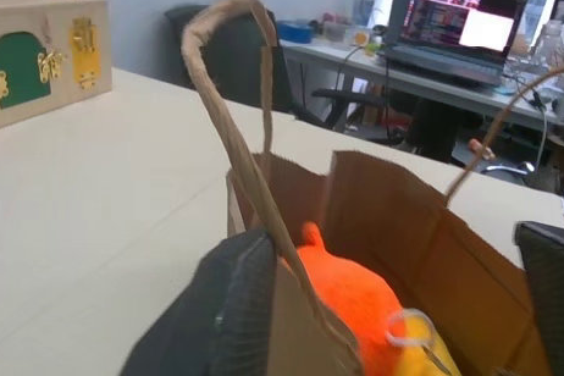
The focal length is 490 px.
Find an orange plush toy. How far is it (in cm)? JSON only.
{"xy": [407, 359], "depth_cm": 23.7}
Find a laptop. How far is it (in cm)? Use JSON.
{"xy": [452, 29], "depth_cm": 120.5}
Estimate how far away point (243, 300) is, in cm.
7.4
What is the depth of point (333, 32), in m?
1.31
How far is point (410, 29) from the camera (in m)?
1.24
